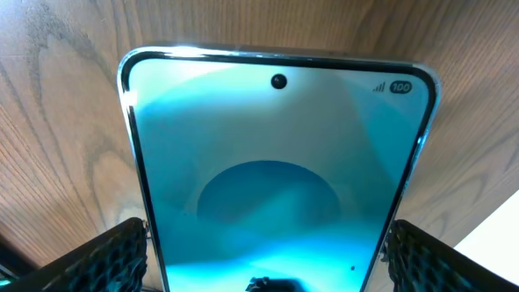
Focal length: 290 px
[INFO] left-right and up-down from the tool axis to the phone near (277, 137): 4 millimeters right / 39 millimeters up.
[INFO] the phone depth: 73 millimeters.
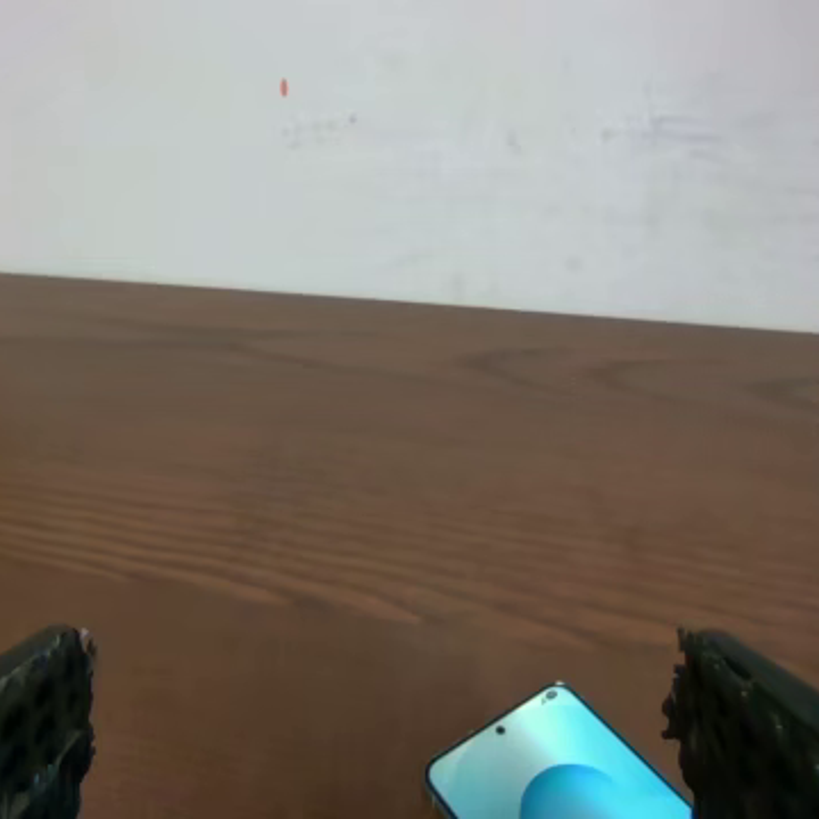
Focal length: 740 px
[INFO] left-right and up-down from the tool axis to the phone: 57 millimeters right / 149 millimeters down.
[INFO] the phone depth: 253 millimeters.
